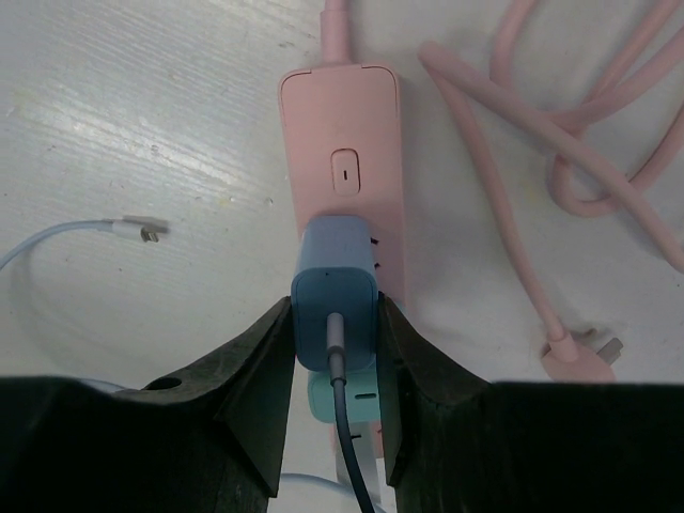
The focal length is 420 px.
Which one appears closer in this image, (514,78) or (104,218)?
(514,78)

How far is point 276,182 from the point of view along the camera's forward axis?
7.48 inches

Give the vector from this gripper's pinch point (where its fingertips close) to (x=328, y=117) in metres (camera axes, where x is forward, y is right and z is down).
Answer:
(0.004, -0.003, -0.069)

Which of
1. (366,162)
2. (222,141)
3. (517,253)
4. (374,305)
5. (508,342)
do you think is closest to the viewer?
(374,305)

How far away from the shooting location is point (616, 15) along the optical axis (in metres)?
0.165

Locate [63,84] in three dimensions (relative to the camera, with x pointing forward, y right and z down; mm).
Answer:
(169, -116, -69)

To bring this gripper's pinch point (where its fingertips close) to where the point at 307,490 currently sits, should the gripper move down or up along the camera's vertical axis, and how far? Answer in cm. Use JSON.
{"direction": "down", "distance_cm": 2.6}

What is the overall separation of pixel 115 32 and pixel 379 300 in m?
0.145

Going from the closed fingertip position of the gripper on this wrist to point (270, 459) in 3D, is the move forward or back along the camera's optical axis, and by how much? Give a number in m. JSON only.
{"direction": "back", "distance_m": 0.092}

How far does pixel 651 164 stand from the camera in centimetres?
19.0

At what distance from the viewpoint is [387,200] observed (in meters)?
0.167

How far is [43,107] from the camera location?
0.172m

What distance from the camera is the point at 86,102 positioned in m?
0.172

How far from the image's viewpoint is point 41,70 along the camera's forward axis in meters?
0.166

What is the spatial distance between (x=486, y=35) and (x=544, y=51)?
1.00 inches

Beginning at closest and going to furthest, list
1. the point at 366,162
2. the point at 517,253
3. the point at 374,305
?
1. the point at 374,305
2. the point at 366,162
3. the point at 517,253

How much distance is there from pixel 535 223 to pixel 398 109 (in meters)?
0.096

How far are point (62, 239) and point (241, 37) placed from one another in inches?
5.01

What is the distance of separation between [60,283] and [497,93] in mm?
217

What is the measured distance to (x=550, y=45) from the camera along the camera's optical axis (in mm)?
169

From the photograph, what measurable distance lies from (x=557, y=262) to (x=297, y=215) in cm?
13.6

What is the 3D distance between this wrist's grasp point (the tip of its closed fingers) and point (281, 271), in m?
0.068

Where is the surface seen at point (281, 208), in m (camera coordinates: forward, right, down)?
(0.196, -0.032, -0.021)

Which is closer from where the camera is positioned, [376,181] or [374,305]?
[374,305]

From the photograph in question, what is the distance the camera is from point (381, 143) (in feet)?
0.516

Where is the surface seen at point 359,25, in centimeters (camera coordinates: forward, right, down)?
(16.2, 0.4, -8.9)

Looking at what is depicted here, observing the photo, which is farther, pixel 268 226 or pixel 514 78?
pixel 268 226
